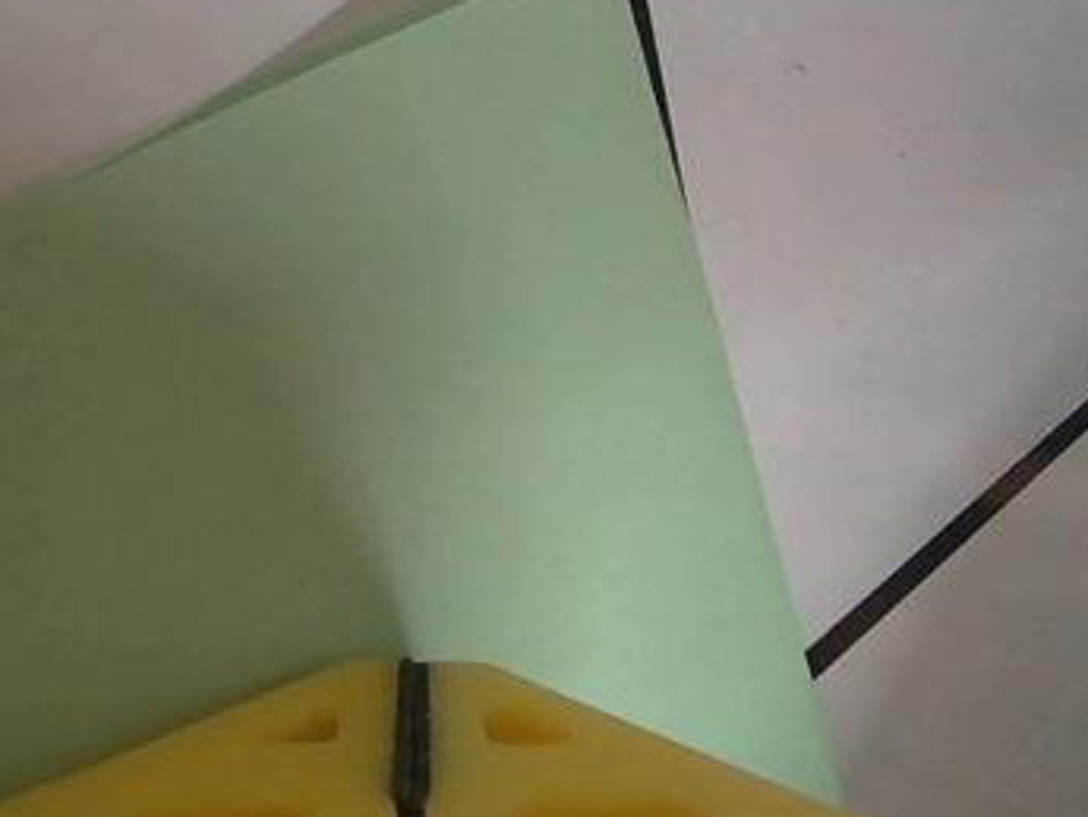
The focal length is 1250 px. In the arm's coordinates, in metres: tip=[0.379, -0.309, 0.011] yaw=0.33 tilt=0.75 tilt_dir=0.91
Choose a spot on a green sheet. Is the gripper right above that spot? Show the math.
Green sheet: at (348, 370)
Spot straight below the gripper: (395, 710)
Gap right in the picture ~ -0.005 m
Gap up in the picture ~ 0.027 m
Picture right, in the arm's axes = (cos(yaw), sin(yaw)) = (cos(0.33), sin(0.33)) = (0.946, 0.324)
Picture up, in the arm's axes = (-sin(yaw), cos(yaw)) = (-0.324, 0.946)
Move = gap right * picture right + gap up * picture up = -0.005 * (0.946, 0.324) + 0.027 * (-0.324, 0.946) = (-0.013, 0.024) m
Target = tip + move = (0.379, -0.309) + (-0.013, 0.024) = (0.366, -0.285) m
Distance to move = sqrt((-0.013)**2 + 0.024**2) = 0.027 m
Lined up (within 0.02 m)? 0.027 >= 0.02, so no
